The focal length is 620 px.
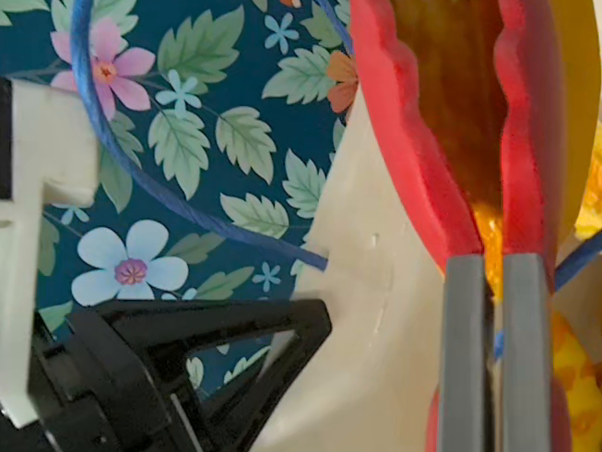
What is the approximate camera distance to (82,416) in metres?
0.198

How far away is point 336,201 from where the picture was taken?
0.891ft

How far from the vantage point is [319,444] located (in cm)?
24.8

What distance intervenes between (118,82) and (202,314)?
1.101ft

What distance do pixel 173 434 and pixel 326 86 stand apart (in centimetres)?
44.4

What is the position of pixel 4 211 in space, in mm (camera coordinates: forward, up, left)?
(202, 1, 75)

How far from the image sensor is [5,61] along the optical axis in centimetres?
50.6

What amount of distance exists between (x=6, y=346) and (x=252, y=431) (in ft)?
0.270

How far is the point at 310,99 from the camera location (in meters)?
0.609

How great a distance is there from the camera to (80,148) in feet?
0.683

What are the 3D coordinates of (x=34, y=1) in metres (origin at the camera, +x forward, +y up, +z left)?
(0.499, 0.131, 0.160)

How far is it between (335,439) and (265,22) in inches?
15.50

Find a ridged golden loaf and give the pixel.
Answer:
[439,16]

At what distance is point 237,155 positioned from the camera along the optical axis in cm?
60.0

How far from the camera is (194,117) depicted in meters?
0.572
